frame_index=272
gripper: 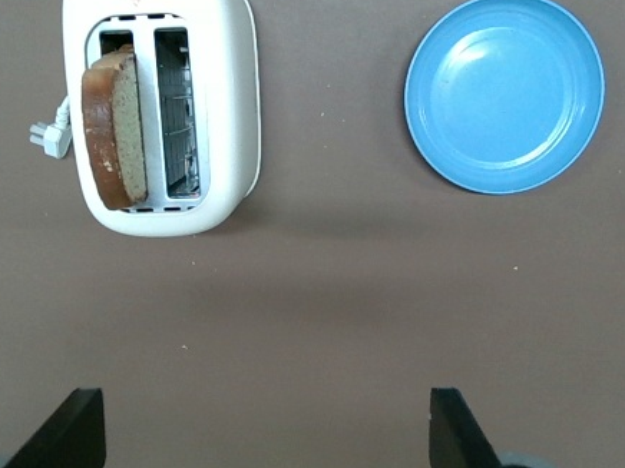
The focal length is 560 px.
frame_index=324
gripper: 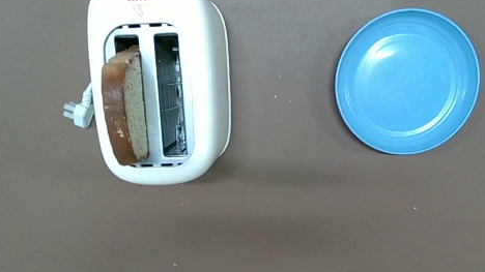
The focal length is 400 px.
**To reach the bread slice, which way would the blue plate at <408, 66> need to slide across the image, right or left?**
left

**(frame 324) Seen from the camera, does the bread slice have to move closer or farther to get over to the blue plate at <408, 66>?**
farther

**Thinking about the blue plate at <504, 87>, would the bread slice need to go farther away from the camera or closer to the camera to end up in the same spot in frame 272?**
farther

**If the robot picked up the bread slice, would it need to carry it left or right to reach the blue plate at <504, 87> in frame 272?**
right

